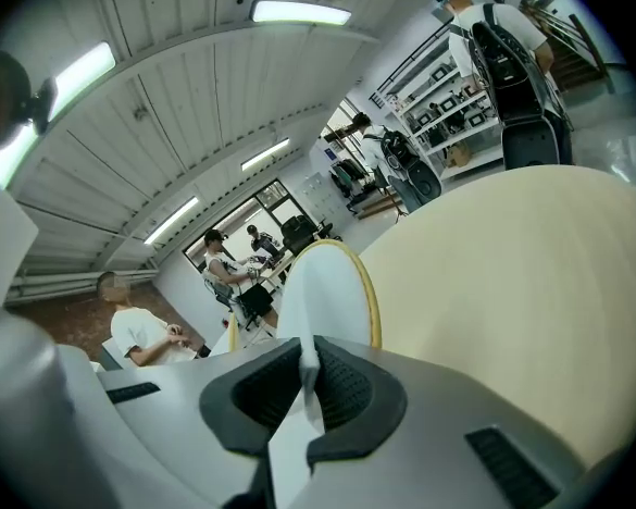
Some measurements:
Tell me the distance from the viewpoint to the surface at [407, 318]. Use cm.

34.7 cm

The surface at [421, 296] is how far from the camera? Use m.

0.364 m

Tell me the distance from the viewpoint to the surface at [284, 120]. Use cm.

285.7 cm

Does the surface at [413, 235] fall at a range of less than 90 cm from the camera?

yes

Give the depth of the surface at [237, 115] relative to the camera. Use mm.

1906 mm

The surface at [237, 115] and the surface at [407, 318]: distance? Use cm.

309.8 cm

